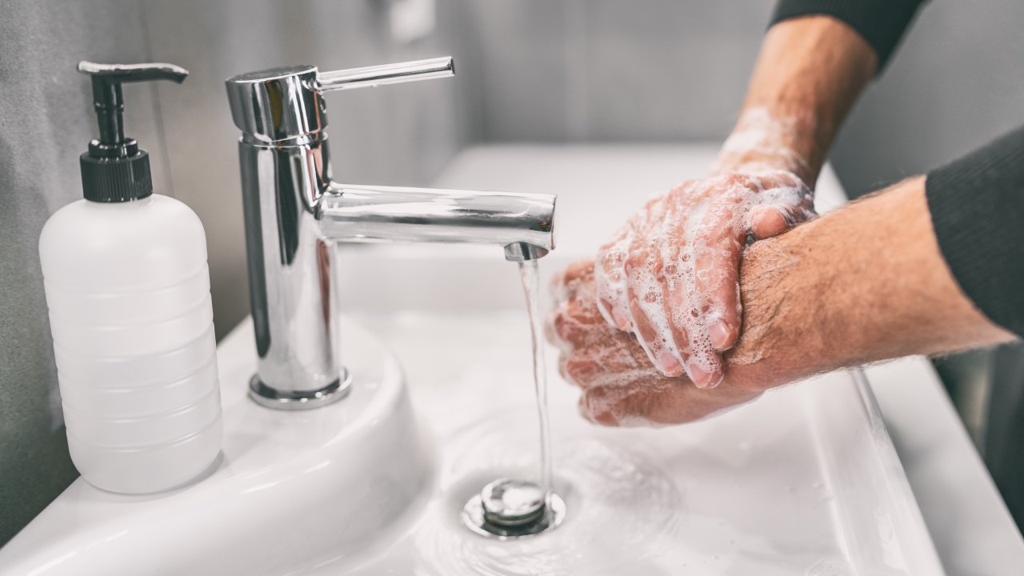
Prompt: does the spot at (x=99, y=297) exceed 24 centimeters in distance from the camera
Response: yes

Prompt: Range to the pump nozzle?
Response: 51.1 centimeters

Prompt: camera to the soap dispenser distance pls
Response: 51.0 centimeters

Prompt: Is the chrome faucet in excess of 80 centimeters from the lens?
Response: no

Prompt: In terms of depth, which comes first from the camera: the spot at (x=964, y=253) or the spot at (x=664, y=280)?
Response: the spot at (x=964, y=253)

